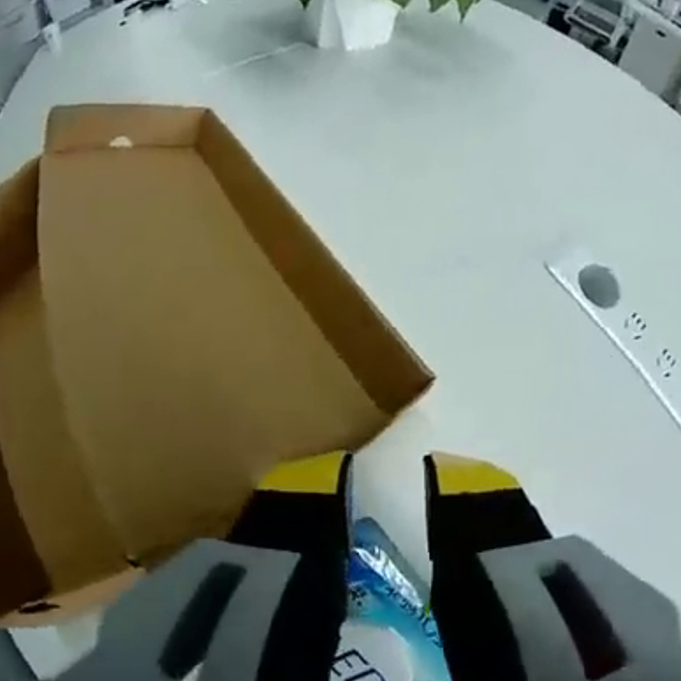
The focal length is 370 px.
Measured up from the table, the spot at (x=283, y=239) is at 0.032 m.
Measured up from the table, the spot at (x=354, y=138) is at 0.000 m.
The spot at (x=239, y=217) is 0.016 m above the table.
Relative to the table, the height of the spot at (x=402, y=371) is 0.038 m.
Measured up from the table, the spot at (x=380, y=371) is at 0.029 m.
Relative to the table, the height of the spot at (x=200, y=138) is 0.026 m.
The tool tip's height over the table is 0.075 m.
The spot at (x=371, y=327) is 0.040 m above the table.
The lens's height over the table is 0.212 m.
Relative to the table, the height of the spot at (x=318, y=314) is 0.021 m.
